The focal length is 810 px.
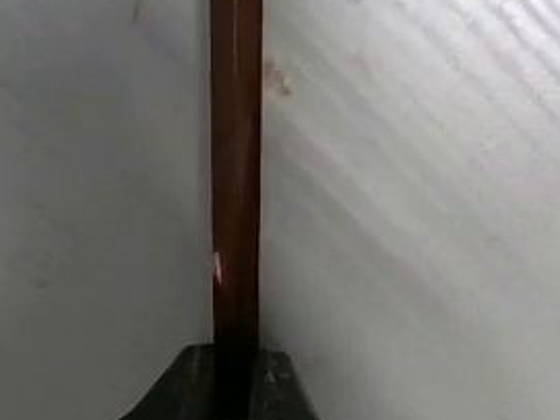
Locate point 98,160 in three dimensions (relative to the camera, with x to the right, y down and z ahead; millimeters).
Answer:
(-30, -8, 136)

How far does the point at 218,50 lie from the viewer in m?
0.130

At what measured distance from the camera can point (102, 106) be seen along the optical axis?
133 millimetres

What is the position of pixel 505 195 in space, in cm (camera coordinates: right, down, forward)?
(3.8, -0.2, 13.8)

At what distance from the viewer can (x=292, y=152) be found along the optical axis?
136 mm

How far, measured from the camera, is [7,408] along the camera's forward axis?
15.1 centimetres

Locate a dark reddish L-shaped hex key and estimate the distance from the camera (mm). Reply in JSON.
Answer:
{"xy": [236, 83], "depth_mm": 131}

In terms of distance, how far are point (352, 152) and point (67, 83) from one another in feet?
0.156

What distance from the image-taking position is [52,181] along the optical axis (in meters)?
0.137

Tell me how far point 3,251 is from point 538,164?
0.093 m

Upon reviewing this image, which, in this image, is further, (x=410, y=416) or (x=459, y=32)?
(x=410, y=416)

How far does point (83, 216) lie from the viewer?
13.9 cm

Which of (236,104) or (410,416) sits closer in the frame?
(236,104)

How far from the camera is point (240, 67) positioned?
13.0cm

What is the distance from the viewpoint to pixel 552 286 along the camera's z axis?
5.66 inches

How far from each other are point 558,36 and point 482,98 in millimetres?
15

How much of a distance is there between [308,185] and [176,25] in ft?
0.110
